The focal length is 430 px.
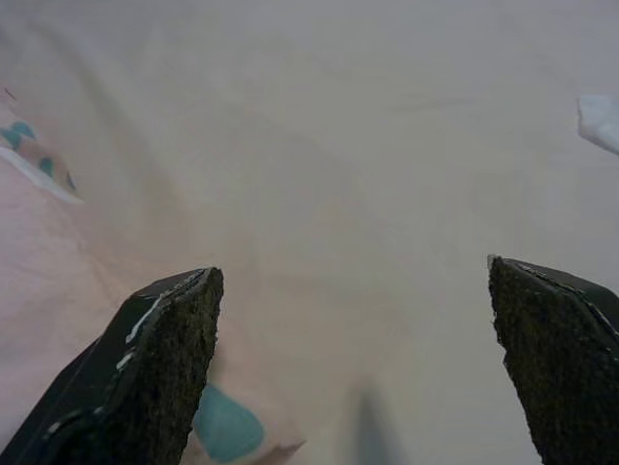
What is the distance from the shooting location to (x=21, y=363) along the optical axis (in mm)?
119

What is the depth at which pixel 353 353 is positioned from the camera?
21.7cm

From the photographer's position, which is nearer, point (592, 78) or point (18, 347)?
point (18, 347)

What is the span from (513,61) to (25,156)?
37.0cm

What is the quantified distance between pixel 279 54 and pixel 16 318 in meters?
0.363

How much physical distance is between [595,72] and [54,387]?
414mm

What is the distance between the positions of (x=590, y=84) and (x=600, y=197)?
0.127m

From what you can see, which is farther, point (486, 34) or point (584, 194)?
point (486, 34)

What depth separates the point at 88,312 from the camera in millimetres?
132

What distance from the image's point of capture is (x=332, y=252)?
0.258 m

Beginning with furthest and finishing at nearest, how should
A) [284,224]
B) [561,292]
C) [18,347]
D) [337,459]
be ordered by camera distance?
[284,224] → [337,459] → [18,347] → [561,292]

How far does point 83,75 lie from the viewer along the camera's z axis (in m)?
0.435

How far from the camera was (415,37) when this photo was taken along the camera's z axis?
1.362 feet

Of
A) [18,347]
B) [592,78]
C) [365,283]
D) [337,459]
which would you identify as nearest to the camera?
[18,347]

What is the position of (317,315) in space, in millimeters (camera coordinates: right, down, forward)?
(4, 45, 232)

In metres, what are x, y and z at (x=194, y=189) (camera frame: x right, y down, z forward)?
(-0.083, -0.031, 0.307)

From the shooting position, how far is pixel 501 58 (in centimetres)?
37.3

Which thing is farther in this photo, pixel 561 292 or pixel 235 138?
pixel 235 138

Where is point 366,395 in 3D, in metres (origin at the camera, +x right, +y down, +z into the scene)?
(0.027, 0.078, 0.204)

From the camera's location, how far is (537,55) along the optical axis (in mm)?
369

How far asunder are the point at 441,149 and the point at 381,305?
135 mm

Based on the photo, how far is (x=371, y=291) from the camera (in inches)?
9.33
